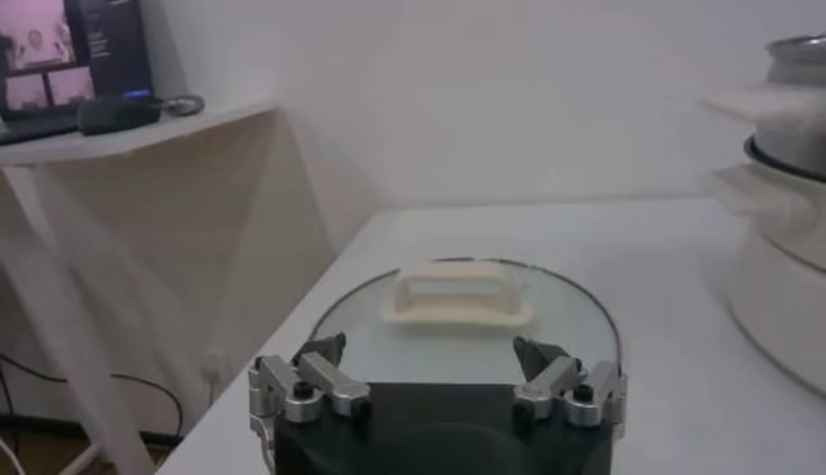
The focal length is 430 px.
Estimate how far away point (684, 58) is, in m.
0.561
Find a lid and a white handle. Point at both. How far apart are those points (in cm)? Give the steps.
Lid: pixel (396, 351), depth ≈ 37.8 cm
White handle: pixel (448, 292), depth ≈ 38.1 cm
Offset across the image ≈ 7.0 cm
Depth offset = 38.1 − 37.8 = 0.3 cm
Total distance = √(offset across the image² + depth offset²) = √(7.0² + 0.3²) = 7.0 cm
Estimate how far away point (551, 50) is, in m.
0.592
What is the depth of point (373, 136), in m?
0.696
